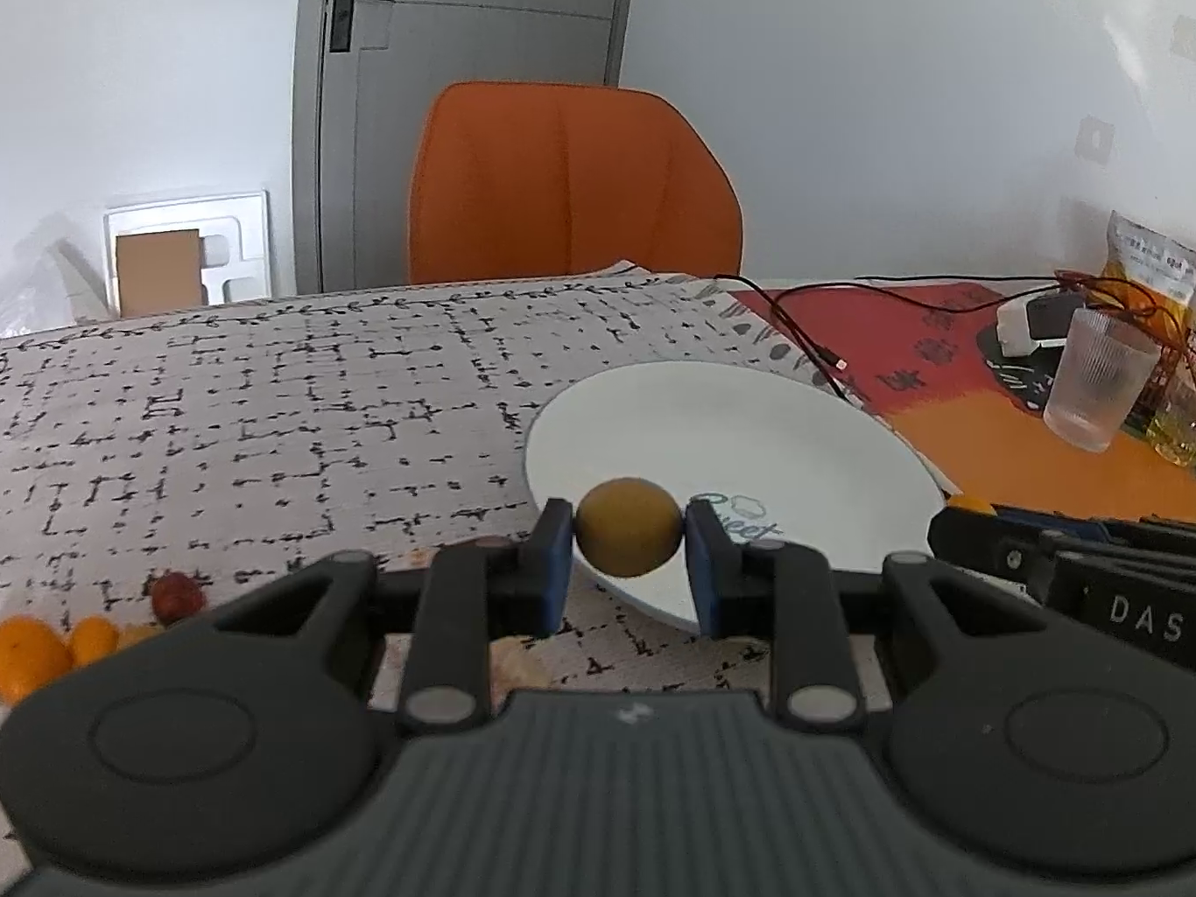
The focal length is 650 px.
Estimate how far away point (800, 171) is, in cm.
119.2
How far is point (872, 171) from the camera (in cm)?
103.2
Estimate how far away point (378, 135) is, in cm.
152.7
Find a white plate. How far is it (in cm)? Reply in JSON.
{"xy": [771, 423], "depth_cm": 37.4}
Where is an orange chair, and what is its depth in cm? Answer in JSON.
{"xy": [570, 186], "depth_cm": 85.1}
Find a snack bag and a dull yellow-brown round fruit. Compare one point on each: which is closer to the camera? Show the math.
Snack bag: pixel (1153, 261), depth: about 56.9 cm
Dull yellow-brown round fruit: pixel (627, 526), depth: about 13.8 cm
Compare the depths: 13.8 < 56.9
Closer: dull yellow-brown round fruit
